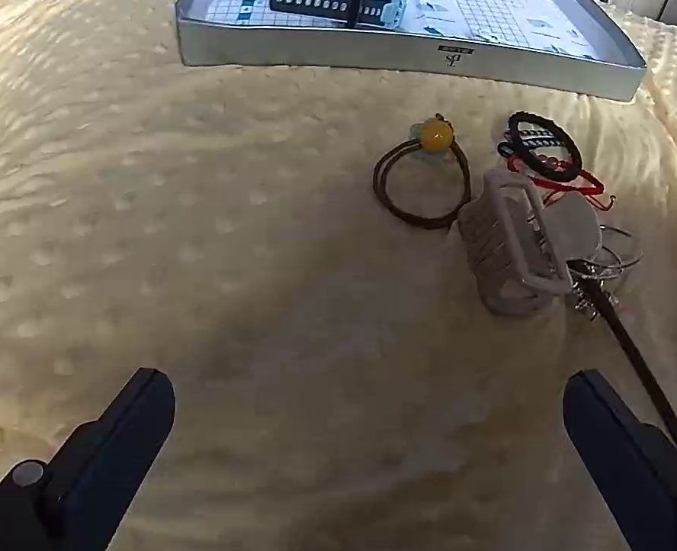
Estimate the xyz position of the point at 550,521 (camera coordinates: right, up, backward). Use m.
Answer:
(0.074, -0.090, -0.139)

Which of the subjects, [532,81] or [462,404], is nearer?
[462,404]

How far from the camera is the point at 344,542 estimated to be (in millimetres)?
126

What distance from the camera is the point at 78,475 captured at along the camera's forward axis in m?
0.068

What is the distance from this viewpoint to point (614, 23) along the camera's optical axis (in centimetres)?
31.7

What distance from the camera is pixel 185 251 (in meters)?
0.180

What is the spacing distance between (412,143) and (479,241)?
0.250 feet

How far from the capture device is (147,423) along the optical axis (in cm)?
9.5

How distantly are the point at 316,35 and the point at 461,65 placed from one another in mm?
99

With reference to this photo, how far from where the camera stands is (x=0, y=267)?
149 millimetres

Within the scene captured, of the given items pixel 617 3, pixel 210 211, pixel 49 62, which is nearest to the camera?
pixel 210 211

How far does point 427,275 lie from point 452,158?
83 mm

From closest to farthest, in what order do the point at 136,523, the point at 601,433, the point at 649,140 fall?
the point at 601,433
the point at 136,523
the point at 649,140

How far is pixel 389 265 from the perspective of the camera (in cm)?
19.9

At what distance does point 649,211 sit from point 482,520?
218mm

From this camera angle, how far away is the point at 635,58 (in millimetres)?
291

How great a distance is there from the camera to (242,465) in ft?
0.450

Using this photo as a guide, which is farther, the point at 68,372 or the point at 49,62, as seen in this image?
the point at 49,62

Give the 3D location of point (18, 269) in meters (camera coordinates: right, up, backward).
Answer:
(-0.124, 0.000, -0.151)

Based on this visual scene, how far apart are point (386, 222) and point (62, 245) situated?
0.142m

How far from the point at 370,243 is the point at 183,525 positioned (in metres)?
0.136

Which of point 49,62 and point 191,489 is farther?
point 49,62

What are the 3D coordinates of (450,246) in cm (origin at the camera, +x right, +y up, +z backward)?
(5.1, 1.3, -21.1)
